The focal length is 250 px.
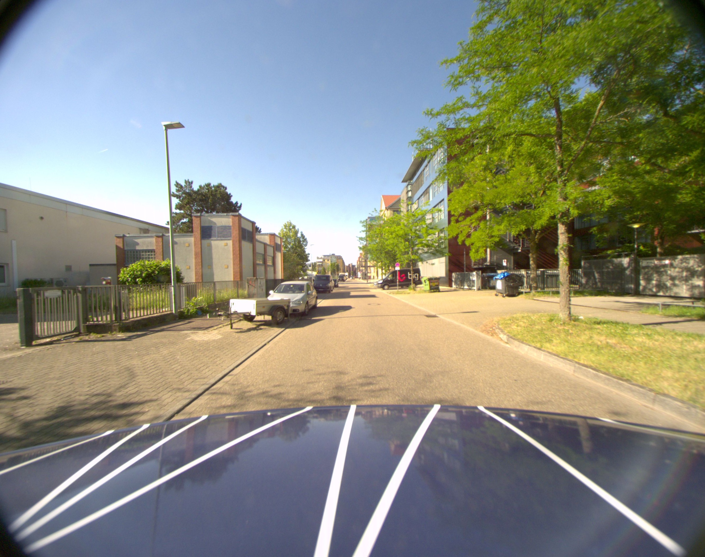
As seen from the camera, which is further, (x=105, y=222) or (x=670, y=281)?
(x=105, y=222)

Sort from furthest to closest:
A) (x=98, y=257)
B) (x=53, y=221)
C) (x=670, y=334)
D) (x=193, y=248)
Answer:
(x=98, y=257) > (x=53, y=221) > (x=193, y=248) > (x=670, y=334)

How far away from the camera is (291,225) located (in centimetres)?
5372

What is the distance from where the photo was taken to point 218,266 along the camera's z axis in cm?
1783

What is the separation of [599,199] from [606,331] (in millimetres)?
8779

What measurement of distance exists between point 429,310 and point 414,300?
4600 mm

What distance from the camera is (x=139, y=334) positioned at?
24.0 ft

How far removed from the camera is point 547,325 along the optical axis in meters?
6.73

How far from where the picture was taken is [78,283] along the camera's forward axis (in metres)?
21.0

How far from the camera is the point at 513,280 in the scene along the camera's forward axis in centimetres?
1495

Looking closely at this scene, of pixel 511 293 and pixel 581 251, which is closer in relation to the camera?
pixel 511 293

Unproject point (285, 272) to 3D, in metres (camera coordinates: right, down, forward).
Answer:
(-9.31, -1.20, 33.95)

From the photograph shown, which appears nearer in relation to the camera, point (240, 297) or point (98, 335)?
point (98, 335)

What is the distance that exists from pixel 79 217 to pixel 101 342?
2358cm

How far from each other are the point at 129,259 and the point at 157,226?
14883mm

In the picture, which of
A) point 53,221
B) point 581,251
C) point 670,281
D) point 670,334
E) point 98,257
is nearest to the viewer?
point 670,334

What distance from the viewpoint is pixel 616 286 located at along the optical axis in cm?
1511

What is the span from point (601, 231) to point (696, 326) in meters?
15.7

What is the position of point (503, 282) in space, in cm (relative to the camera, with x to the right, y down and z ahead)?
(921, 6, 1527)

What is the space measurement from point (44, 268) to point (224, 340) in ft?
76.3

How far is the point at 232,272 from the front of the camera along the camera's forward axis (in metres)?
17.8

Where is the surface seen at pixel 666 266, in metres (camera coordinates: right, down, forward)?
(16.09, -0.78, 12.74)

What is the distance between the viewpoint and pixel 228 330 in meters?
7.44
